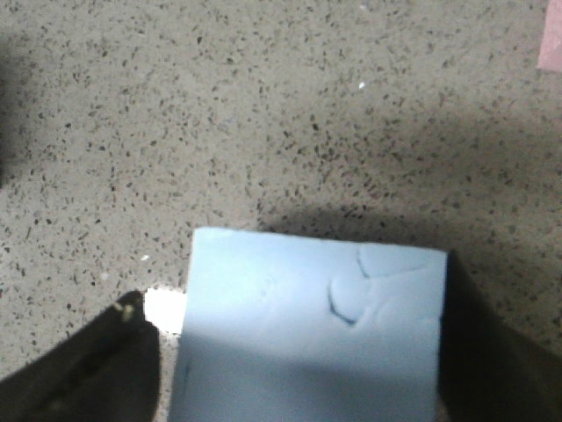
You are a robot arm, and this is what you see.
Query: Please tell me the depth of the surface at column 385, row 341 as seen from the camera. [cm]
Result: 9.5 centimetres
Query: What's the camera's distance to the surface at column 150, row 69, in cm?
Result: 18.0 centimetres
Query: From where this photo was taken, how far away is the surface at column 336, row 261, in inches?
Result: 3.9 inches
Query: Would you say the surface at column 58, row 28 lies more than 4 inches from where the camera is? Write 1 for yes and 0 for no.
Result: 1
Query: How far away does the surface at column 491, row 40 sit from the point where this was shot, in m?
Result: 0.158 metres
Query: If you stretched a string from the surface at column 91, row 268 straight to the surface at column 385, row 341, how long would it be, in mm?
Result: 125 millimetres
